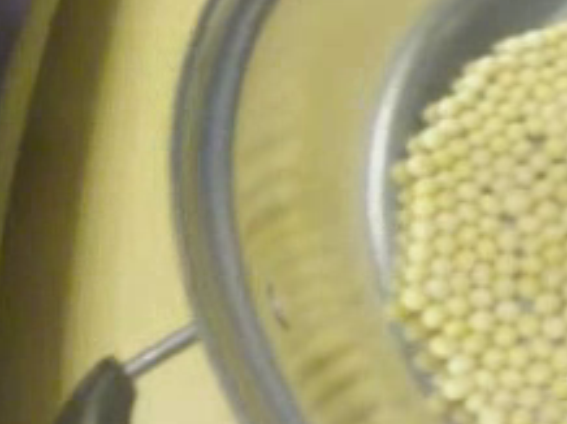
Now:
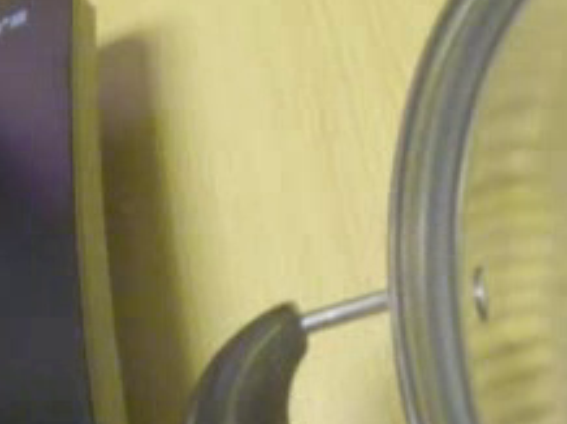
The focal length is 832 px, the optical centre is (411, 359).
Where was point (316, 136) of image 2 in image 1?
out of view
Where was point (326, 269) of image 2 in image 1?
hidden
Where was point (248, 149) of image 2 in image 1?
out of view
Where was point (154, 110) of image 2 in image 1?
out of view
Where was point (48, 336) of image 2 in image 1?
out of view
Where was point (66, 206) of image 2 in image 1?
out of view
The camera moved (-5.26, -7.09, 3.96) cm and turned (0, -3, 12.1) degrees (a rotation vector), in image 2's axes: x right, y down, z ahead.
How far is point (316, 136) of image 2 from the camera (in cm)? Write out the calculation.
In image 1: out of view, so can't triangulate
Depth by eye ≈ 23.4 cm
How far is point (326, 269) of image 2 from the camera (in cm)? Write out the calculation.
In image 1: hidden, so can't triangulate
Depth by eye ≈ 21.9 cm
